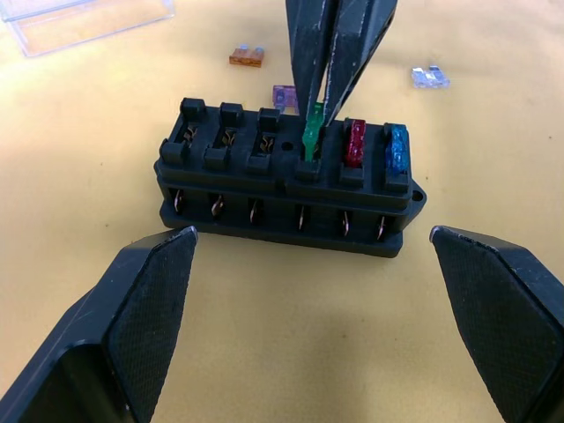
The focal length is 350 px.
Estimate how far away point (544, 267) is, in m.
0.068
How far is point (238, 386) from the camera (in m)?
0.114
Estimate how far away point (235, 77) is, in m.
0.209
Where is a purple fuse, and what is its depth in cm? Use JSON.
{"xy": [285, 95], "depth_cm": 19.4}
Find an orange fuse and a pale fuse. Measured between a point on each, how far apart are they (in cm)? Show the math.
Orange fuse: pixel (248, 56), depth ≈ 21.5 cm
Pale fuse: pixel (429, 77), depth ≈ 20.9 cm
Difference across the image ≈ 11.2 cm
Depth difference = 21.5 − 20.9 = 0.6 cm
Total distance = √(difference across the image² + depth difference²) = √(11.2² + 0.6²) = 11.2 cm
